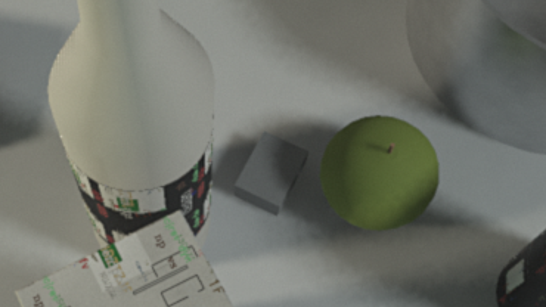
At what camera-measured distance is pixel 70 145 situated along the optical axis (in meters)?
0.391

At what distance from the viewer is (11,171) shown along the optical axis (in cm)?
57.1

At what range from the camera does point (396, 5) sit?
2.107 ft

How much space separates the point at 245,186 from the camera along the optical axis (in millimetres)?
559
